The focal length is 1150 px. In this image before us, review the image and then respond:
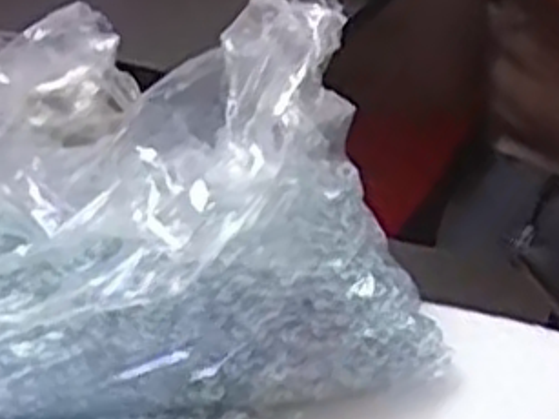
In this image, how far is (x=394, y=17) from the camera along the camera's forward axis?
0.725 meters

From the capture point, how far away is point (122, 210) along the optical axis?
388 mm

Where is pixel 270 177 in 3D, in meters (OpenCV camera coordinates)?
(-0.003, -0.011, 0.408)

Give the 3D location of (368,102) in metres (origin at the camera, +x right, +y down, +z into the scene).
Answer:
(0.060, -0.071, 0.770)

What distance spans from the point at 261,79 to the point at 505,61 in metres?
0.397

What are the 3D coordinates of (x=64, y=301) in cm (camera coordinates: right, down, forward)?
(-7.4, 3.2, 39.9)

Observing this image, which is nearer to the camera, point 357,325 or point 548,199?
point 357,325

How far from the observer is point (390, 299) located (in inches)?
16.44

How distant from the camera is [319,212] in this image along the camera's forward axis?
1.379 feet

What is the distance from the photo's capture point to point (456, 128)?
2.452 feet

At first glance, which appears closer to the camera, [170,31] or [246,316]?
[246,316]

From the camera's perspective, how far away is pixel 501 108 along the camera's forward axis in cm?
82.3

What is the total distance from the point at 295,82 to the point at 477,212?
1.230ft

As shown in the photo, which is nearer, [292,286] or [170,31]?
[292,286]

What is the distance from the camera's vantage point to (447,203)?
73.9cm

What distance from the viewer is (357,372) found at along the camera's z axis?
1.376 feet

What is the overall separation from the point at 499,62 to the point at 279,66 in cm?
40.5

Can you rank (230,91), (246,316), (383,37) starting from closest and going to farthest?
(246,316) < (230,91) < (383,37)

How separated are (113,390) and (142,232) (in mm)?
59

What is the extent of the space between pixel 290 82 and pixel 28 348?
5.18 inches

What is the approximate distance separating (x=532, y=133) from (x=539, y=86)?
2.09 inches

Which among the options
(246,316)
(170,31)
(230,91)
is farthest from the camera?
(170,31)

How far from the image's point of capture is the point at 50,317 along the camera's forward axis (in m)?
0.400
